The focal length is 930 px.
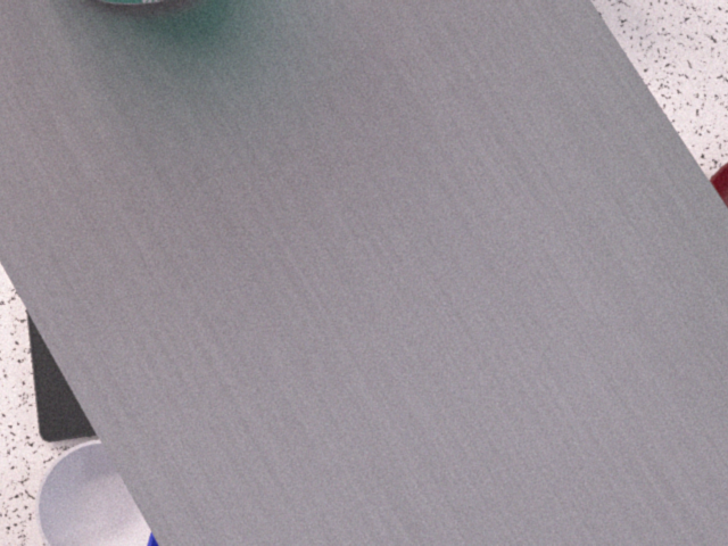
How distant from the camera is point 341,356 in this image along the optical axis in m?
0.259

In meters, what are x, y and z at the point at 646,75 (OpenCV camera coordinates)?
(0.270, -0.189, 0.888)

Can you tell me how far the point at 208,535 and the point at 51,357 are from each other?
0.637 m

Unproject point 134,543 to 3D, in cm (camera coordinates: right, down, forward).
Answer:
(-20.0, 23.6, 81.9)

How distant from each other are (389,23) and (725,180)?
0.668 meters

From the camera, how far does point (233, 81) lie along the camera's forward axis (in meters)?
0.270

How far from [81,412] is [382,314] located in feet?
2.104

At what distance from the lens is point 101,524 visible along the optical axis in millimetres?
829

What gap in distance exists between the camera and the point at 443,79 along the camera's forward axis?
27.0 cm

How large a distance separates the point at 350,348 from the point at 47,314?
8.5 cm

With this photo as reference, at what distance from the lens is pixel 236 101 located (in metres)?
0.269

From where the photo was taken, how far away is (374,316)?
261mm

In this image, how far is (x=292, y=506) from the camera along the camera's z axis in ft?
0.834

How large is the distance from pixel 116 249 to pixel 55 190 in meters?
0.025

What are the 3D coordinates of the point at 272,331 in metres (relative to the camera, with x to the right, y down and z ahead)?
(-0.025, 0.016, 0.260)

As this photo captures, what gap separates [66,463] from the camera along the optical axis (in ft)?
2.692

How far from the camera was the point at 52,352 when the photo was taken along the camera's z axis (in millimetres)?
259
